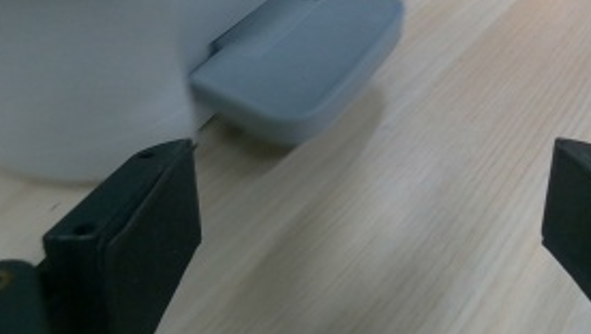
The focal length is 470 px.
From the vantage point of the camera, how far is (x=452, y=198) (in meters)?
0.139

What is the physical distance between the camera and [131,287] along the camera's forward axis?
0.068 meters

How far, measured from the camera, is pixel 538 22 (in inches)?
7.32

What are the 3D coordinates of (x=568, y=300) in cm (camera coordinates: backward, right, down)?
(-12.1, 7.3, 3.6)

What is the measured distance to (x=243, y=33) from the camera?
13.8cm

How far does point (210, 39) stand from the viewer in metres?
0.130

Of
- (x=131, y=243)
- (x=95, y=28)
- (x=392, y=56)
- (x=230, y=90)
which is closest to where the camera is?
(x=131, y=243)

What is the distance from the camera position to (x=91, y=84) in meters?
0.111

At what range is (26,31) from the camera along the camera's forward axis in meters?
0.097

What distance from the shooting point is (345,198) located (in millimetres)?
140

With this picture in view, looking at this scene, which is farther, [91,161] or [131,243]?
[91,161]

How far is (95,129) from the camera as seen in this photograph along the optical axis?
0.408ft

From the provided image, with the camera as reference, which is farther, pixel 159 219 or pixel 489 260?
pixel 489 260

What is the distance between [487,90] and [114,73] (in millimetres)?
125

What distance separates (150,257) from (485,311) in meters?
0.089

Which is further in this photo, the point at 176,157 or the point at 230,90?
the point at 230,90

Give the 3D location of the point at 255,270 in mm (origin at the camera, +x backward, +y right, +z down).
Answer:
(-128, -10, 27)

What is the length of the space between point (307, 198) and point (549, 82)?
104 mm

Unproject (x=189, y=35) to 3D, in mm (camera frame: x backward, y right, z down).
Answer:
(-120, -27, -34)

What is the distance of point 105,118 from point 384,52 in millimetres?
81

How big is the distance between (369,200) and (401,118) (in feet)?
0.114

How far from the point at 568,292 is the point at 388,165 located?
0.061 metres

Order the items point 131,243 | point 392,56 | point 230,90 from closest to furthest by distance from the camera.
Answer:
point 131,243, point 230,90, point 392,56
